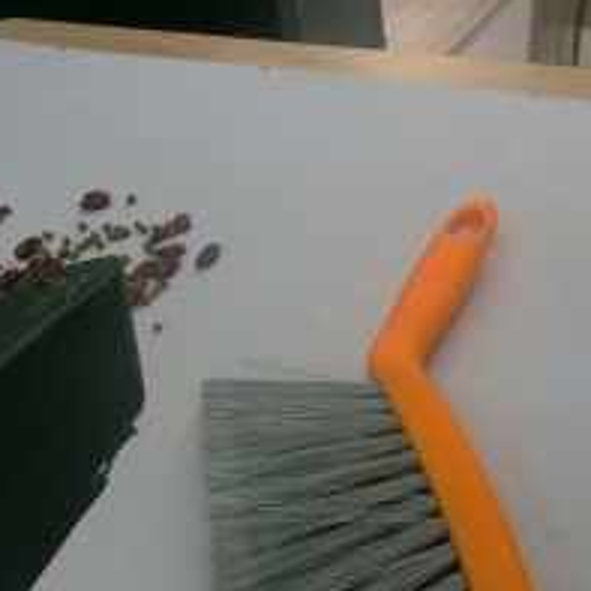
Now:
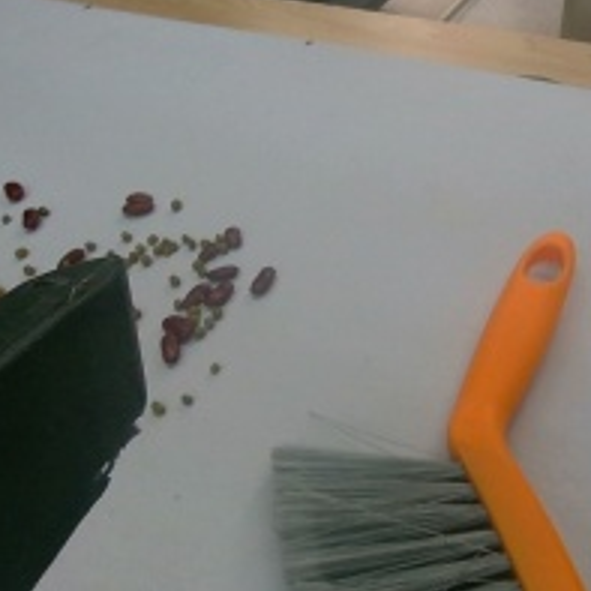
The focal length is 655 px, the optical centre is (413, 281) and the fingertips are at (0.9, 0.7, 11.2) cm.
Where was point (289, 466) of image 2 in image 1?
[217, 392]
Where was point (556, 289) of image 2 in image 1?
[477, 243]
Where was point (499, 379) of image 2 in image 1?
[420, 317]
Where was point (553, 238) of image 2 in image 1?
[476, 203]
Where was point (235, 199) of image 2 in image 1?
[186, 192]
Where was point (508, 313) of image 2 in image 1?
[431, 264]
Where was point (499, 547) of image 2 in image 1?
[409, 447]
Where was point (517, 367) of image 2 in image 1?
[438, 307]
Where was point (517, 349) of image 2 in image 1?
[439, 292]
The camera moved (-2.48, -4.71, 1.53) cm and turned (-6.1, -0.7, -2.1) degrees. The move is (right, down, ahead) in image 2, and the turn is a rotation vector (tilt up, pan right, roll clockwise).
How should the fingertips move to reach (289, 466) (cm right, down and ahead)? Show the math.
Same point in image 1: (217, 392)
Lens distortion: small
Without the rotation = (217, 392) rotated by (6.1, 0.7, 2.1) degrees = (225, 314)
Parallax in y = 314 − 466 = -152 px
Pixels from centre = 314 − 281 = 33 px
Depth = (focal length × move down − pixels from centre × move ahead) ÷ parallax = (655 × (-4.71) − 33 × 1.53) ÷ (-152) = (-3085.05 − 50.49) ÷ (-152) = -3135.54 ÷ (-152) = 20.6 cm
Right of the camera = (x − centre x) × depth ÷ focal length = (289 − 413) × 20.6 ÷ 655 = -3.9 cm
Down from the camera = (y − centre y) × depth ÷ focal length = (466 − 281) × 20.6 ÷ 655 = 5.8 cm
From the fingertips = (right, down, depth) − fingertips = (-3.9, 5.8, 20.6) − (0.9, 0.7, 11.2) = (-4.8, 5.1, 9.4) cm
Would the fingertips close on that exact spot? no
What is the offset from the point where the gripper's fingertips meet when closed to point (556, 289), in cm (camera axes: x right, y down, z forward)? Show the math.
Same point in image 1: (477, 243)
Lens distortion: small
Without the rotation = (477, 243) rotated by (6.1, 0.7, 2.1) degrees = (489, 175)
Parallax in y = 175 − 289 = -114 px
Pixels from centre = 175 − 281 = -106 px
Depth = (focal length × move down − pixels from centre × move ahead) ÷ parallax = (655 × (-4.71) − (-106) × 1.53) ÷ (-114) = (-3085.05 − (-162.18)) ÷ (-114) = -2922.87 ÷ (-114) = 25.6 cm
Right of the camera = (x − centre x) × depth ÷ focal length = (556 − 413) × 25.6 ÷ 655 = 5.6 cm
Down from the camera = (y − centre y) × depth ÷ focal length = (289 − 281) × 25.6 ÷ 655 = 0.3 cm
From the fingertips = (right, down, depth) − fingertips = (5.6, 0.3, 25.6) − (0.9, 0.7, 11.2) = (4.7, -0.4, 14.4) cm
Would the fingertips close on that exact spot? no
